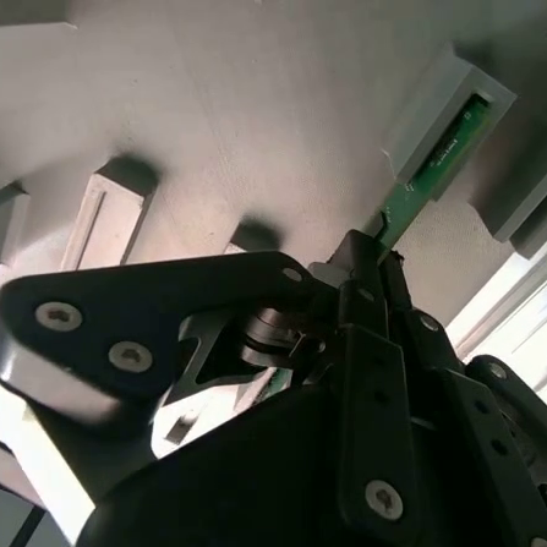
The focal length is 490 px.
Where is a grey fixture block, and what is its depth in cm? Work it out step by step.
Position in the image: (450, 80)
Edge pixels: (396, 180), (482, 71)
Apparent size = √((482 − 396)² + (180 − 71)²) = 139 px
True size ≈ 3.7 cm
Distance from the camera = focal length × true size / apparent size = 490 × 3.7 / 139 = 13.0 cm
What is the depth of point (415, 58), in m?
0.142
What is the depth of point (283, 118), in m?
0.151
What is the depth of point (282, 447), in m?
0.075
